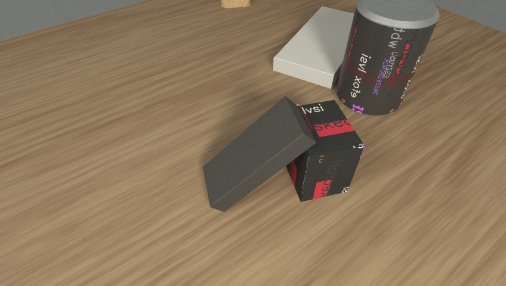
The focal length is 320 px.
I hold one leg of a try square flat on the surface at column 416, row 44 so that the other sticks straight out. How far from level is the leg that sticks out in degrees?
0

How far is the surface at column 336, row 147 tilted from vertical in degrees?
90

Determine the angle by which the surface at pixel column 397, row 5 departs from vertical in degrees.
90

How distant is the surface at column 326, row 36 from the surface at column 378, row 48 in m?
0.150

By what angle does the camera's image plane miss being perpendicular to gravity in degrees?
43

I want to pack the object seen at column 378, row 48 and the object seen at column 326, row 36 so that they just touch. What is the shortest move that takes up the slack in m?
0.006

